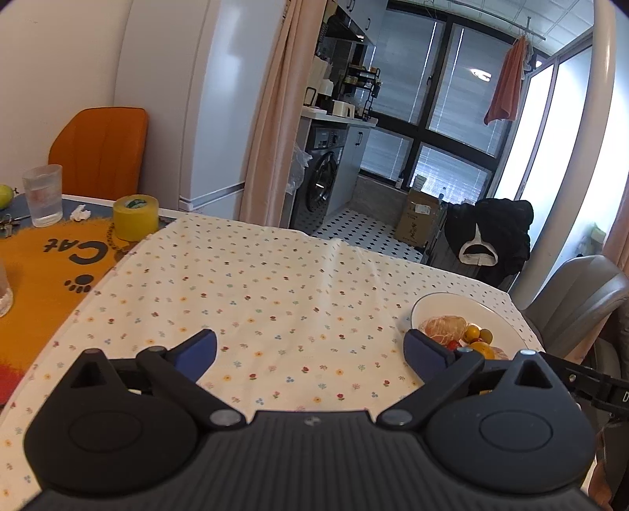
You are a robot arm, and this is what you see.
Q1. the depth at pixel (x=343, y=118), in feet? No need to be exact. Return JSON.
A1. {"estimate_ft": 6}

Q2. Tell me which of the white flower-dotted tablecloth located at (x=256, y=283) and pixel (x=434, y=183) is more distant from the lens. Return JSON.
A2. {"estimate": "pixel (x=434, y=183)"}

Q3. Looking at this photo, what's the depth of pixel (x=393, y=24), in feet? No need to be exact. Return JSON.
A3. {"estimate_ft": 7}

